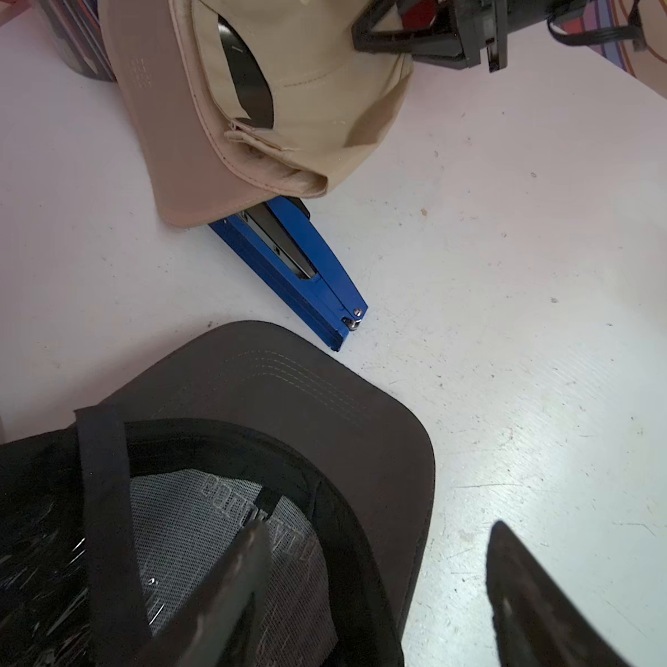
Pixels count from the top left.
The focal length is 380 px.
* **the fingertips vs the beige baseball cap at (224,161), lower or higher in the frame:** Lower.
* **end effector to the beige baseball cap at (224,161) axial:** 21.3 cm.
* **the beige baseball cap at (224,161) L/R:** Left.
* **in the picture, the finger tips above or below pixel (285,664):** Above.
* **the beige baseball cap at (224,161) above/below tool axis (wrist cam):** Up: 6.8 cm.
